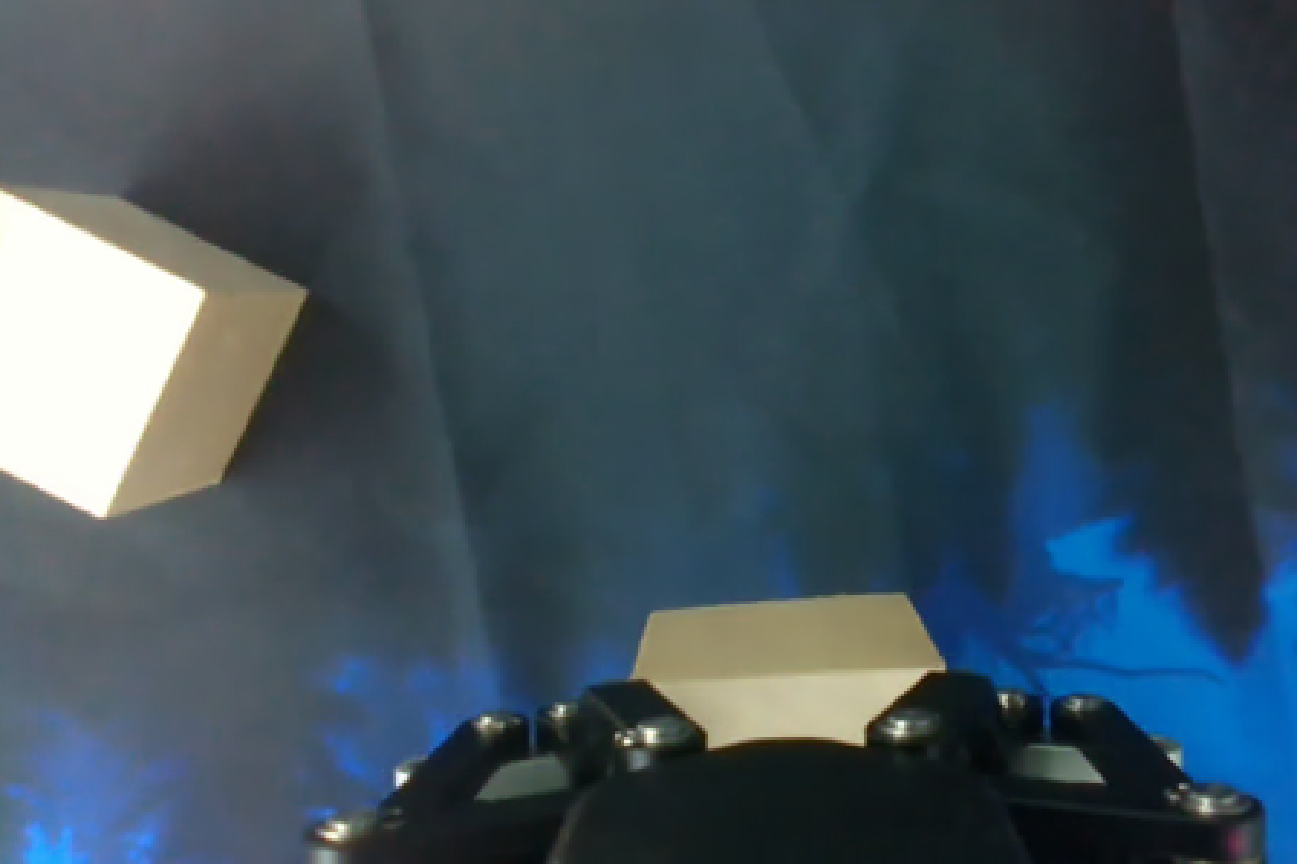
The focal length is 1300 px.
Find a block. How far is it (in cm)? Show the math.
Location: (96, 342)
Endpoints: (28, 481), (156, 218)
Apparent size = sqrt((156 - 28)^2 + (481 - 218)^2) = 292 px
Real size: about 7.4 cm
Depth = focal length * real size / apparent size = 1300 * 7.4 / 292 = 32.9 cm
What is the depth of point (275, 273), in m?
0.36
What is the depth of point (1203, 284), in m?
0.36
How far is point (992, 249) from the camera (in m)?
0.36
